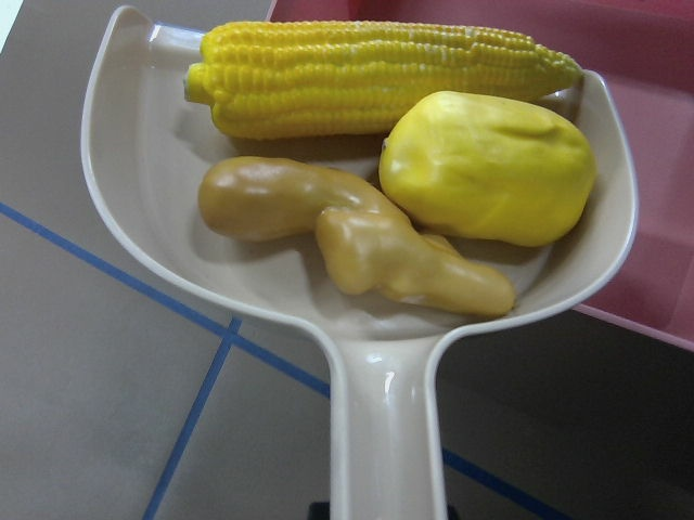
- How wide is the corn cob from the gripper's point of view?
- Something like 4.6 centimeters.
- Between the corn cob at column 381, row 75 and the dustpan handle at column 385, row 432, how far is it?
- About 14.7 centimeters apart.
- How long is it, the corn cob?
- Probably 17.7 centimeters.
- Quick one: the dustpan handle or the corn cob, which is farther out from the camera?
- The corn cob, it's more distant.
